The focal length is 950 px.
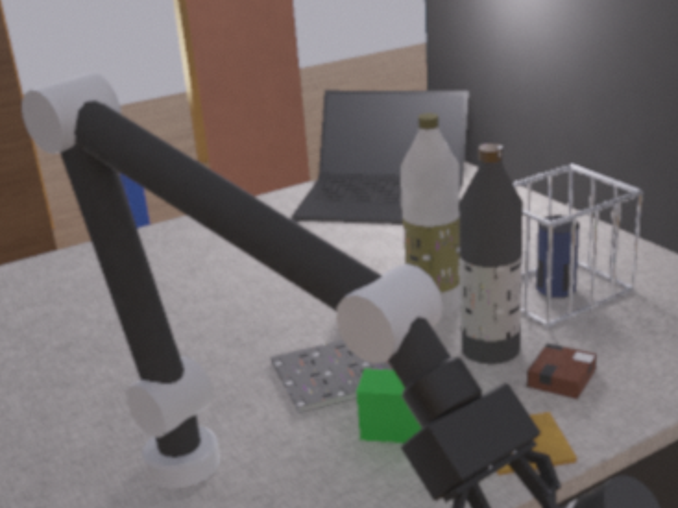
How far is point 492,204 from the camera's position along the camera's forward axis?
1.24 metres

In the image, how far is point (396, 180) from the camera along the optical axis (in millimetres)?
1990

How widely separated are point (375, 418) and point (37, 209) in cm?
181.1

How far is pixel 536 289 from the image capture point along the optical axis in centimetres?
152.3

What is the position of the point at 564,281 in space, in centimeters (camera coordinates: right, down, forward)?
(35.8, 4.4, 148.4)

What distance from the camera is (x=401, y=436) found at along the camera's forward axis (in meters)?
1.19

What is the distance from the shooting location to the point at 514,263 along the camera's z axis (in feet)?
4.21

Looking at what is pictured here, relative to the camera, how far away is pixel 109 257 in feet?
3.49

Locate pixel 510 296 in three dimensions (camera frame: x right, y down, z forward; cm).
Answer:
(23.9, 5.9, 130.1)

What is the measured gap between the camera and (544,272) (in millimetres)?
1490

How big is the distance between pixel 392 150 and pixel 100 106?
1.05 metres

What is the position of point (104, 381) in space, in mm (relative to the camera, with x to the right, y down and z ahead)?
(-337, 184, 1382)

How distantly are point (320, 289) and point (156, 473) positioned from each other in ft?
1.29

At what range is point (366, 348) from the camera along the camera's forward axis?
876 mm

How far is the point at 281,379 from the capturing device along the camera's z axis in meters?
1.35
